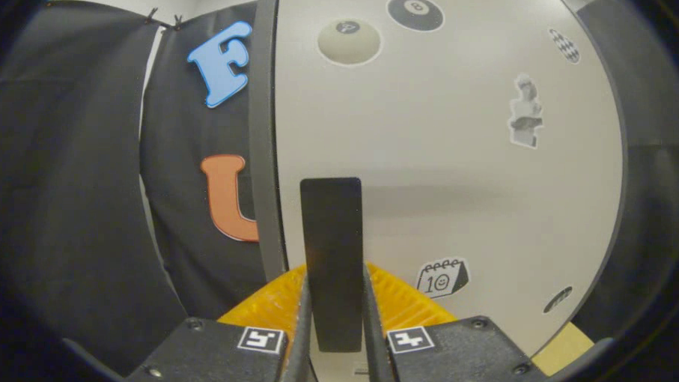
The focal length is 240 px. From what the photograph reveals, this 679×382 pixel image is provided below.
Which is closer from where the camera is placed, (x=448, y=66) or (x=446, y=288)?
(x=448, y=66)

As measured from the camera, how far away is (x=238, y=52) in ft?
2.126

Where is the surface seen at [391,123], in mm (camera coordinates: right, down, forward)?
(34, -49, 147)

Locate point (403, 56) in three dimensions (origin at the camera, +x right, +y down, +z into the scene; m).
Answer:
(0.046, -0.107, 0.140)

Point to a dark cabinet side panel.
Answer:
(263, 123)

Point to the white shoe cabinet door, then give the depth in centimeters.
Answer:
[445,145], 14.9 centimeters

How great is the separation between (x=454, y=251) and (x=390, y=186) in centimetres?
7.7

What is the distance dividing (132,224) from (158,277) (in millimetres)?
251

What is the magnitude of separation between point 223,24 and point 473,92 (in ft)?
3.240

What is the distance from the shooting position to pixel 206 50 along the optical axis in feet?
2.116

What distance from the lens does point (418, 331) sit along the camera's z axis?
0.073m

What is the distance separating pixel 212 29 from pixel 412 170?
39.98 inches

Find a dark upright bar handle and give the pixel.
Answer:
(332, 258)

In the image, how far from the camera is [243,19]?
62.7 cm

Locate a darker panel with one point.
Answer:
(655, 160)

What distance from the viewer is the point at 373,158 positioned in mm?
151

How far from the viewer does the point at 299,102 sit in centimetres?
14.6

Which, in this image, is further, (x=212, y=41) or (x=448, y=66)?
(x=212, y=41)

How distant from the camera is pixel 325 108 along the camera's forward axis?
14.6cm

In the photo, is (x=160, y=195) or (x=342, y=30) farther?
(x=160, y=195)

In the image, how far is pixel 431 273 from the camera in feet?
0.535
